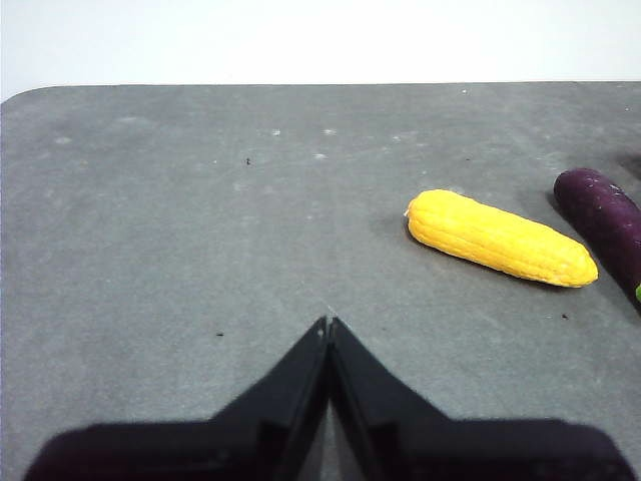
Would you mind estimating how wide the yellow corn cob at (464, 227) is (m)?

Roughly 0.042 m

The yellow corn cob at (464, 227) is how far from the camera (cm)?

Roughly 32.1 cm

